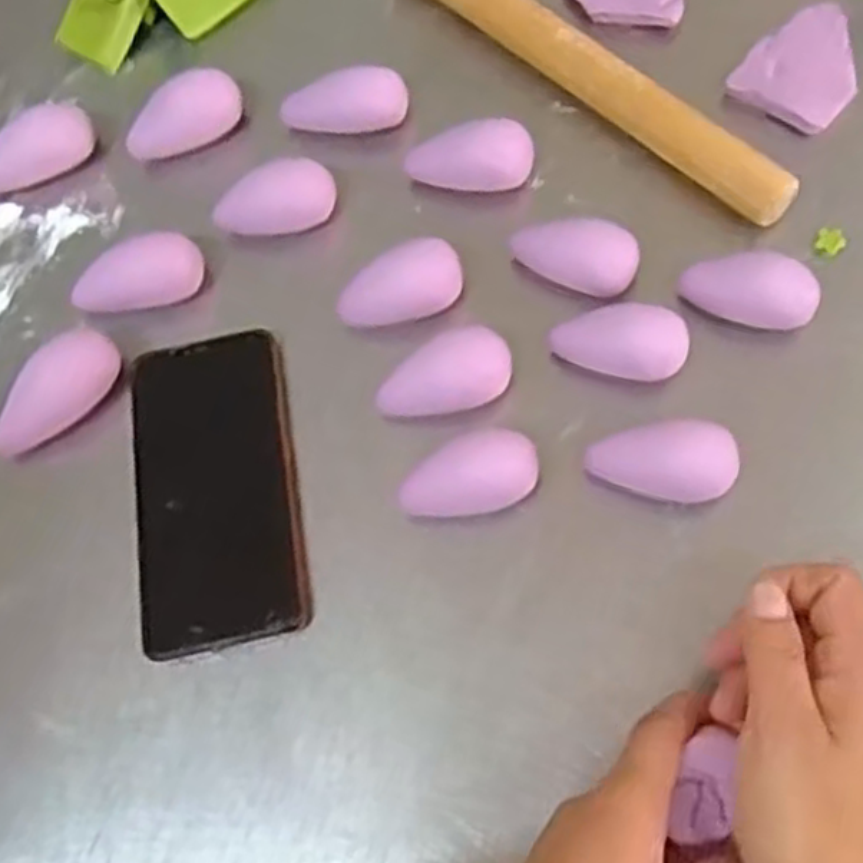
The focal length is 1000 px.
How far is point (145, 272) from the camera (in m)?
0.510
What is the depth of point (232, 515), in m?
0.477
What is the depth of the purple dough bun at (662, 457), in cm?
47.2
